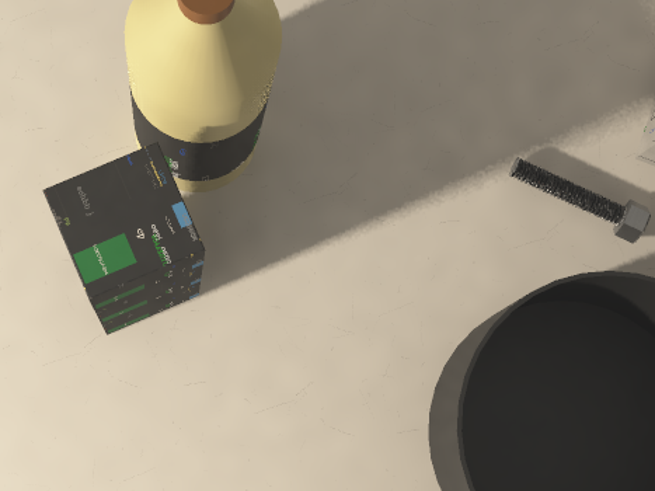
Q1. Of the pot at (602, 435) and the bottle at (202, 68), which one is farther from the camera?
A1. the pot

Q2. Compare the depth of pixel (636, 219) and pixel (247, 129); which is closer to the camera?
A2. pixel (247, 129)

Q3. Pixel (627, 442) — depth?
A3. 99.4 centimetres

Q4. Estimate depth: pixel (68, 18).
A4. 100.2 centimetres

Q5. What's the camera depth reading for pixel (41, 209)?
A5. 97.9 centimetres

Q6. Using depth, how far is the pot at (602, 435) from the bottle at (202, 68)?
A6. 42.8 centimetres

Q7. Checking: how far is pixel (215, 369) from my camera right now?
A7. 97.4 centimetres

